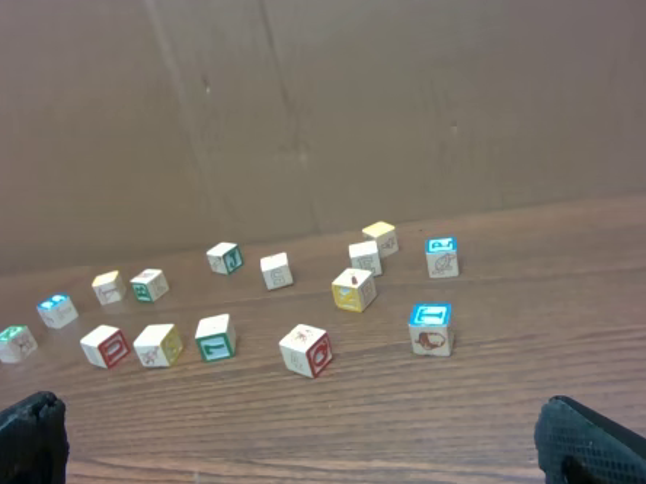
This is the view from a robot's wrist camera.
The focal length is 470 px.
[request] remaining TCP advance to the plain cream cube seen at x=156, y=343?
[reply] 29.3 cm.
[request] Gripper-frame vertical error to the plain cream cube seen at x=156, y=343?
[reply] 19.6 cm down.
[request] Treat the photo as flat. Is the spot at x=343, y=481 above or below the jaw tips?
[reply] Below.
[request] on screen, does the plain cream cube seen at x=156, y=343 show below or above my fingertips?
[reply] Above.
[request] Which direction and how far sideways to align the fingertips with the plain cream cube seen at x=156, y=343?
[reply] 15.0 cm left.
